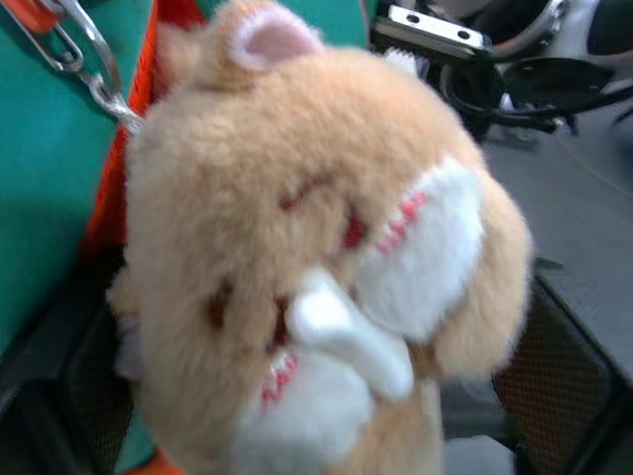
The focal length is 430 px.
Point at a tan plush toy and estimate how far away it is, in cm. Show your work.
Location: (328, 252)
Endpoints: (128, 227), (526, 281)
Span in pixels = sqrt((526 - 128)^2 + (281 - 227)^2) = 402 px
True span ≈ 6.1 cm
Distance = focal length * true span / span in pixels = 430 * 6.1 / 402 = 6.5 cm
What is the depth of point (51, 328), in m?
0.063
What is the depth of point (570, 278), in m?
0.074
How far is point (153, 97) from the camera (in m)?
0.081
